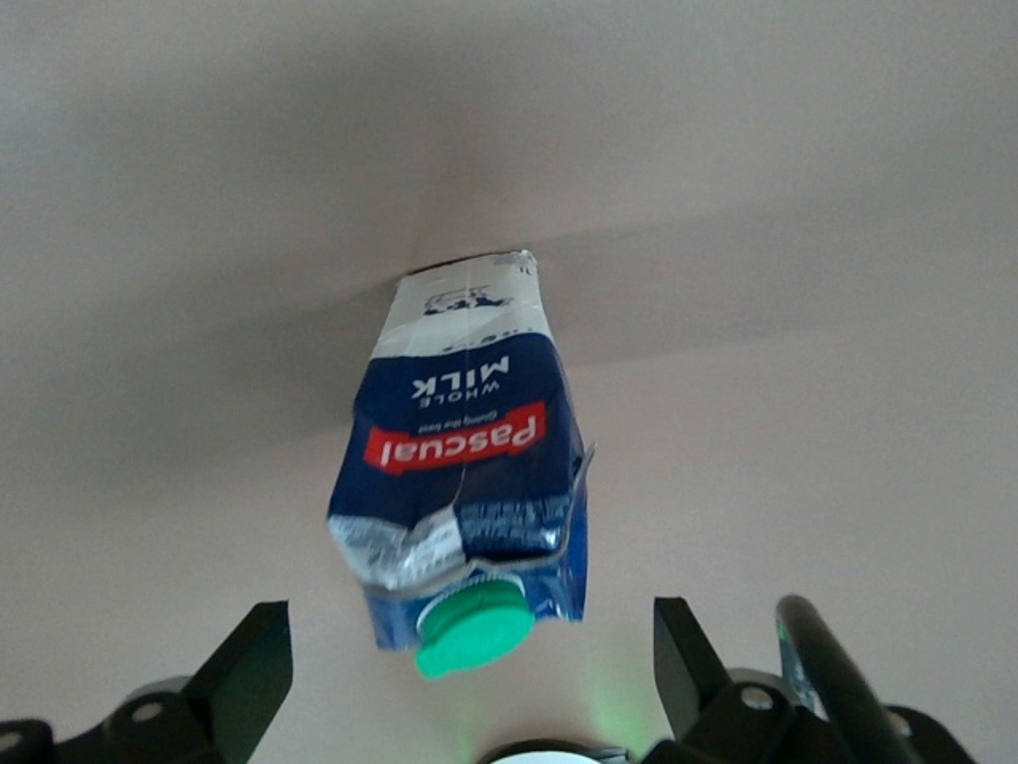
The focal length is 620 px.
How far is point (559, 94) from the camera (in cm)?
28.5
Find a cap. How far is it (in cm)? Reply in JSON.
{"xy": [482, 621], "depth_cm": 16.5}
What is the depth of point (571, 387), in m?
0.373
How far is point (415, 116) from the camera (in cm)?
28.8
